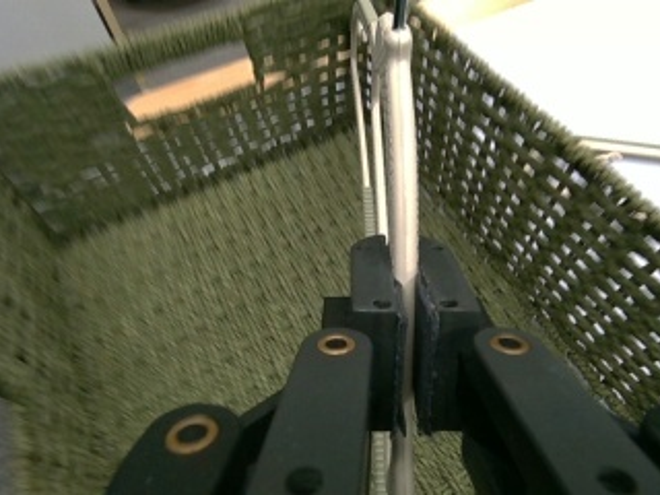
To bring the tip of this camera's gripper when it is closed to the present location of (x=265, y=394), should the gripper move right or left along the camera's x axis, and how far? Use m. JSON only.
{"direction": "left", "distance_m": 0.051}

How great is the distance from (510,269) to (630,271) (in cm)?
8.6

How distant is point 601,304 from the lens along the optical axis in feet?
0.692

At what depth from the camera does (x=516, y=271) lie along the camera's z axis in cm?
26.7

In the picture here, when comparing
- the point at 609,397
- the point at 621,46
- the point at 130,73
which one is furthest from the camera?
the point at 621,46

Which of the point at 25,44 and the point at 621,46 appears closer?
the point at 621,46

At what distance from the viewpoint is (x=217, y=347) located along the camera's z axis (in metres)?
0.268

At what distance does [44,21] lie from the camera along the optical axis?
3.792ft

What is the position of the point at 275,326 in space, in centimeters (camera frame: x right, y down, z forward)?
(-3.3, 4.8, 27.3)

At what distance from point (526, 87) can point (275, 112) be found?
23.2 cm

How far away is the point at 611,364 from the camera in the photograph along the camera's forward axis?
0.728 ft

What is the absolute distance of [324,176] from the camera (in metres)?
0.336

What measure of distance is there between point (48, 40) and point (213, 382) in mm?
1302

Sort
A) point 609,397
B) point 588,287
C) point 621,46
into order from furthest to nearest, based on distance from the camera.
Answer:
point 621,46, point 609,397, point 588,287

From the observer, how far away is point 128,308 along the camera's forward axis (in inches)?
11.25

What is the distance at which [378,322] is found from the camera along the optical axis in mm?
78

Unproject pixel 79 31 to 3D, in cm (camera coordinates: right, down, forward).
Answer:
(-66.4, -57.3, 121.3)

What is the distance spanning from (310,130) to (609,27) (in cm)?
34.0

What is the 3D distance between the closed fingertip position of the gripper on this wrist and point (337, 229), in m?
0.197

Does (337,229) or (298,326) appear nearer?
(298,326)

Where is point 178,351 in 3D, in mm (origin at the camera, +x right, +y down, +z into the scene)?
(-89, 62, 268)

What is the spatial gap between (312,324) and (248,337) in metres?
0.039

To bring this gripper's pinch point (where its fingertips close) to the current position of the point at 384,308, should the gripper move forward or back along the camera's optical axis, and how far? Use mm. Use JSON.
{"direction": "back", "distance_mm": 33}

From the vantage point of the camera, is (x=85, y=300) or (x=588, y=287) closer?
(x=588, y=287)

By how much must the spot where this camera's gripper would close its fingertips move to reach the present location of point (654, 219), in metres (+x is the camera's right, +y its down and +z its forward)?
(0.110, -0.018, 0.053)

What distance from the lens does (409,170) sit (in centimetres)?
8.5

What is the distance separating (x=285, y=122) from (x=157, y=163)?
9.5 cm
